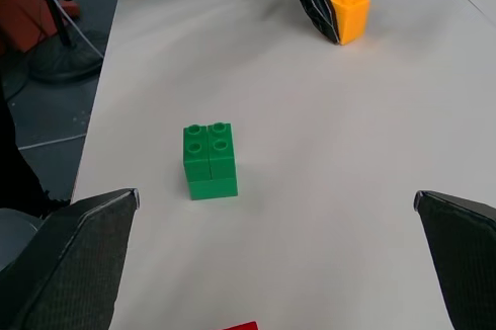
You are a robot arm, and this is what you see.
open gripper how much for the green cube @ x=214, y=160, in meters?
For the green cube @ x=214, y=160, the width is 0.029 m.
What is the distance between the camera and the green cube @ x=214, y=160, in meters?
The distance from the camera to the green cube @ x=214, y=160 is 0.229 m.
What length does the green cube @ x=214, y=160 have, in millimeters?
The longest measurement of the green cube @ x=214, y=160 is around 45 mm.
